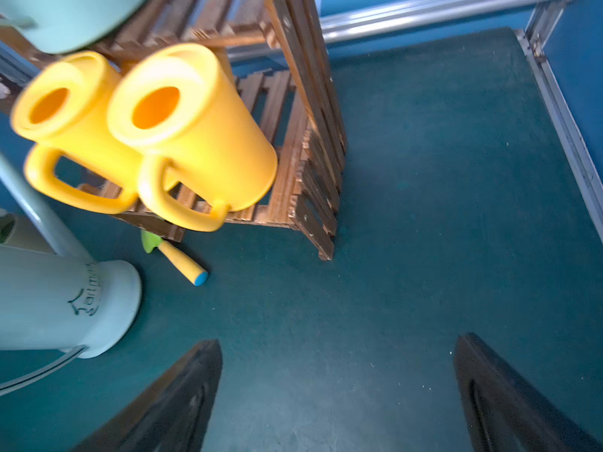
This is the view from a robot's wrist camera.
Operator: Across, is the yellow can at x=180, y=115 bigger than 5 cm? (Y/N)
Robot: Y
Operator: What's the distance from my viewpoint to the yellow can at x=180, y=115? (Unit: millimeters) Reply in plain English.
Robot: The camera sees the yellow can at x=180, y=115 at a depth of 179 mm.
